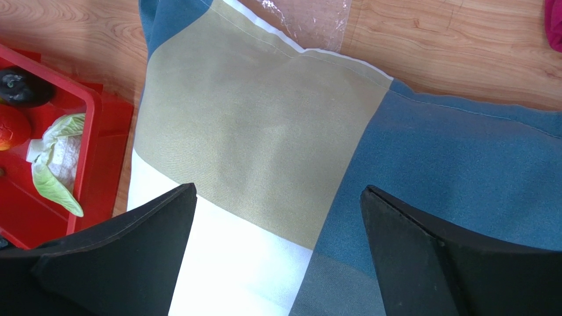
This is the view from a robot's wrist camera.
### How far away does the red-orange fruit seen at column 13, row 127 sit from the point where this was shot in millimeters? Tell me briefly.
Approximately 461 mm.

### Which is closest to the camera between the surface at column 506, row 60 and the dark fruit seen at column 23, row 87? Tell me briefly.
Going with the surface at column 506, row 60.

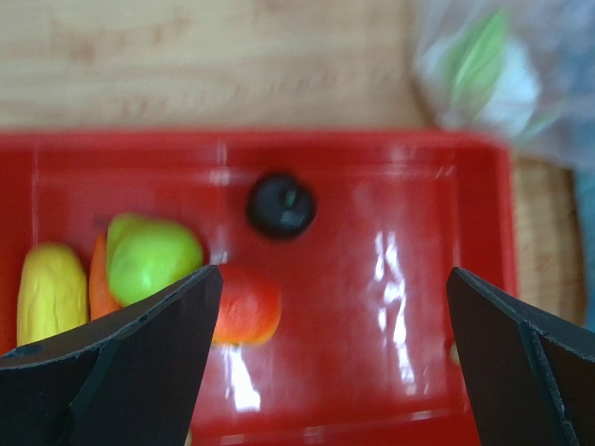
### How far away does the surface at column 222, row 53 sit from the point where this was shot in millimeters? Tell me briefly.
Approximately 412 mm.

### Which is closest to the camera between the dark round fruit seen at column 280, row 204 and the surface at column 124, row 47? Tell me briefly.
Going with the dark round fruit seen at column 280, row 204.

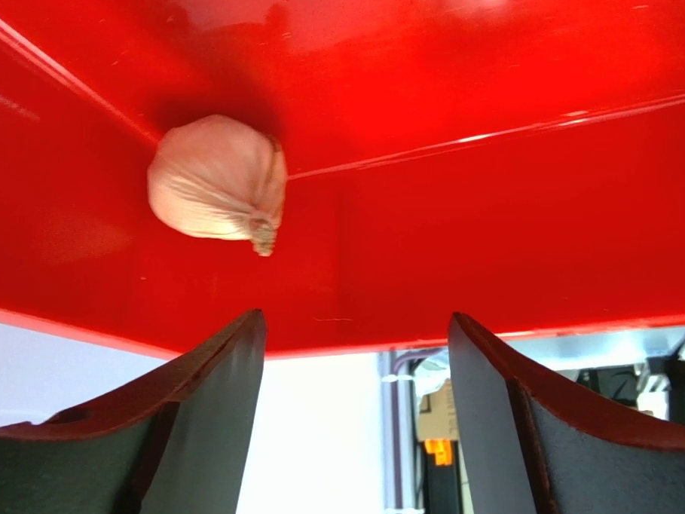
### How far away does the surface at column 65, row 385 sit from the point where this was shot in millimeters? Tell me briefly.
Approximately 243 mm.

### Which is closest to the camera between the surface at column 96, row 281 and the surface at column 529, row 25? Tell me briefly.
Going with the surface at column 529, row 25.

